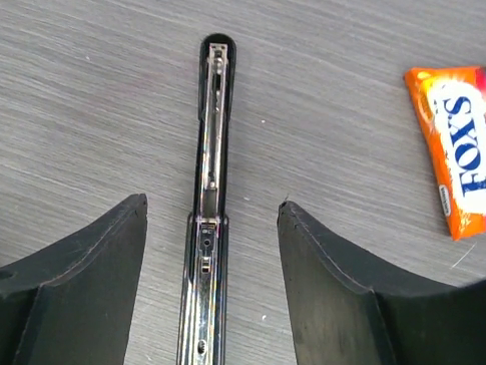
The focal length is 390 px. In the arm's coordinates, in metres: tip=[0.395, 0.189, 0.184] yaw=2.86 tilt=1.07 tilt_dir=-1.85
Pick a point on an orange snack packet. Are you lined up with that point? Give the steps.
Orange snack packet: at (475, 110)
Going straight down, the gripper lands at: (212, 222)
Offset right in the picture: about 0.198 m
Offset up in the picture: about 0.085 m
Picture right, in the arm's axes = (cos(yaw), sin(yaw)) = (cos(2.86), sin(2.86)) = (-0.961, 0.278)
Picture up, in the arm's axes = (-sin(yaw), cos(yaw)) = (-0.278, -0.961)
Move = offset right * picture right + offset up * picture up = 0.198 * (-0.961, 0.278) + 0.085 * (-0.278, -0.961) = (-0.214, -0.027) m
New position = tip + move = (0.395, 0.189) + (-0.214, -0.027) = (0.181, 0.162) m
Distance to move = sqrt((-0.214)^2 + (-0.027)^2) = 0.216 m
Lined up (within 0.02 m)? 0.216 >= 0.02, so no
